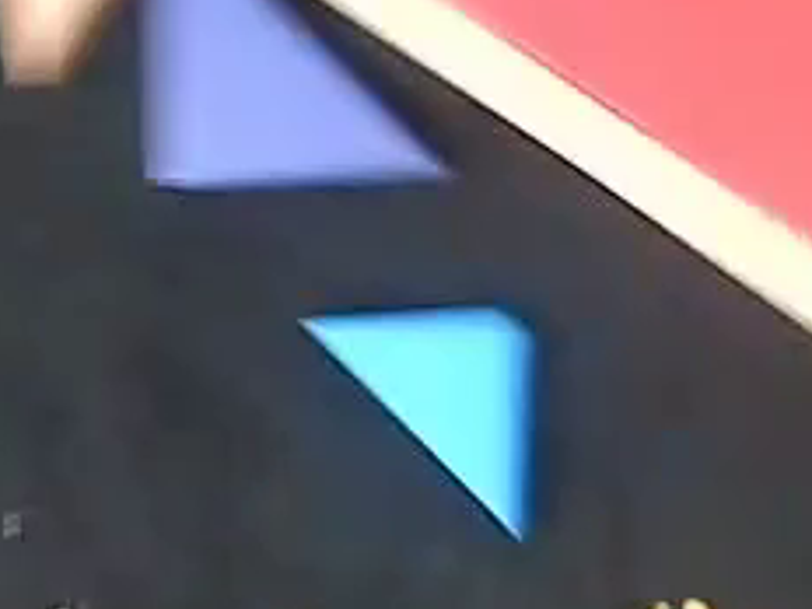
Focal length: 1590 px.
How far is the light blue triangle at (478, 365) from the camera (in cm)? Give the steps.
Real size ≈ 2.7 cm
Opposite edges: (410, 432), (523, 322)
Size in the image = √((523 − 410)² + (432 − 322)²) = 158 px
Depth = focal length × real size ÷ size in the image = 1590 × 2.7 ÷ 158 = 27.2 cm
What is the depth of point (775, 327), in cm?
24.3
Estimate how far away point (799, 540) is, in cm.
24.6
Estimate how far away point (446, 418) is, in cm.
25.8
